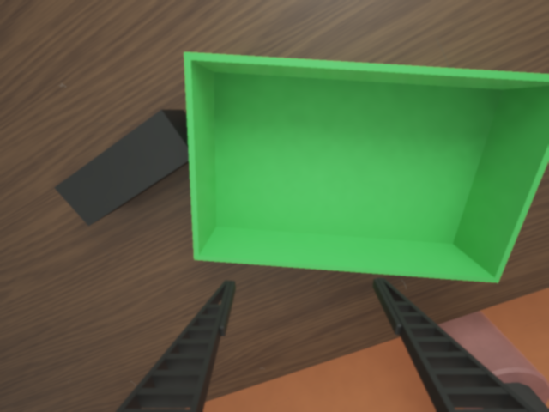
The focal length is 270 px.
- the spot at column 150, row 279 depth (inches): 11.1
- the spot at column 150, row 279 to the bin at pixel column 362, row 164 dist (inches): 9.5
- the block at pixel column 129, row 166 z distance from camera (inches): 7.8
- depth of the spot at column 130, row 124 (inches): 9.0
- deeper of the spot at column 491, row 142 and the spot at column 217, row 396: spot at column 217, row 396
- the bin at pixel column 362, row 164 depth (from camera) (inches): 9.0
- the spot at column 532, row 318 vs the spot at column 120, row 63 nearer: spot at column 120, row 63
